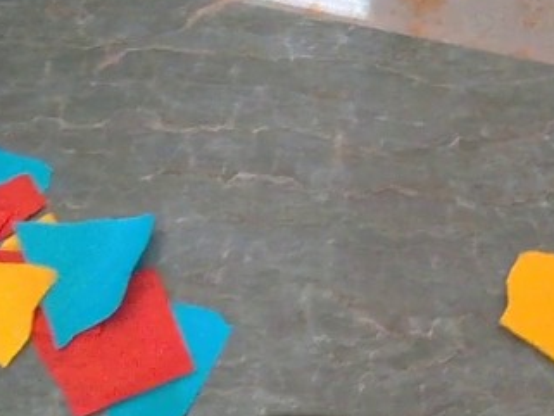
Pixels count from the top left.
shallower of point column 292, row 42 and point column 159, row 214 = point column 159, row 214
closest to lens, point column 466, row 301 or point column 252, row 68 = point column 466, row 301
point column 166, row 170 z-depth (m) = 0.394
camera depth of point column 75, row 304 (m) = 0.333
distance between point column 75, row 304 and point column 252, row 68 (m) = 0.195
d(point column 466, row 301, point column 166, row 170) (m) = 0.183
